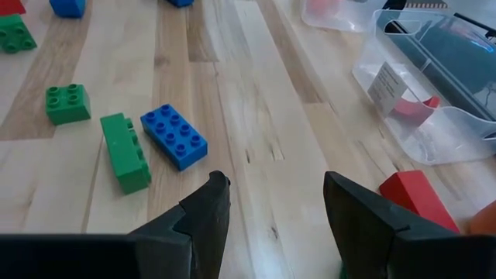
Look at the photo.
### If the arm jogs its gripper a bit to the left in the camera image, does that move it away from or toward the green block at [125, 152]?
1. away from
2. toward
2

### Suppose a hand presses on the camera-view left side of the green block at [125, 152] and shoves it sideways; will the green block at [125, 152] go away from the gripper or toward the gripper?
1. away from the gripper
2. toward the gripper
2

